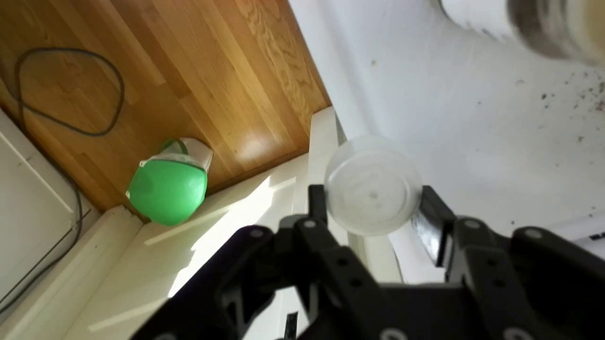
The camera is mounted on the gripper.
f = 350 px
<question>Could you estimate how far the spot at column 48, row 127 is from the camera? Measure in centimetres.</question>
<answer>Somewhere near 134.5 centimetres.</answer>
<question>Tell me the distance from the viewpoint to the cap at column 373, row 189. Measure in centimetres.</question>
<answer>About 15.6 centimetres.</answer>
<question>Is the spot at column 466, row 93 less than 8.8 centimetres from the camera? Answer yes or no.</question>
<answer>No</answer>
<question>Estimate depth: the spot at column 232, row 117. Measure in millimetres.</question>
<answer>Depth: 1263 millimetres.</answer>
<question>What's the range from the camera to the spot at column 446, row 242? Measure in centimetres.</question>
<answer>The spot at column 446, row 242 sits about 13.2 centimetres away.</answer>
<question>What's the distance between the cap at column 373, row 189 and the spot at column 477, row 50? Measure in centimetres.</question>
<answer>It comes to 9.7 centimetres.</answer>
